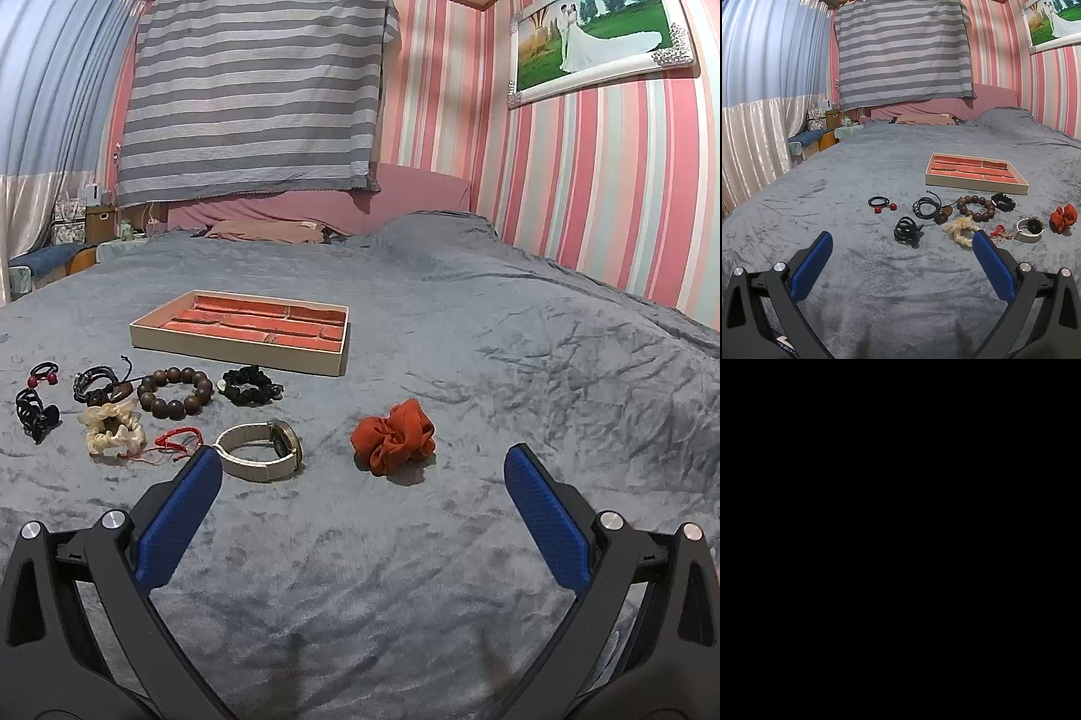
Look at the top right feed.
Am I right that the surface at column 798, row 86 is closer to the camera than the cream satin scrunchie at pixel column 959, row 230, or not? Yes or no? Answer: No
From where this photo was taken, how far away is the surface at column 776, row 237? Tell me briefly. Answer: Depth: 29.1 cm.
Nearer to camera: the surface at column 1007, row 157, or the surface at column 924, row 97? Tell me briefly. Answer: The surface at column 1007, row 157 is closest.
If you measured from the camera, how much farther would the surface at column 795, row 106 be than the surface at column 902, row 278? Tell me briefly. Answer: The gap is 148.1 cm.
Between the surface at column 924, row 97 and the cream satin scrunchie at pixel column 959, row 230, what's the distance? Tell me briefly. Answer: The distance is about 198.9 cm.
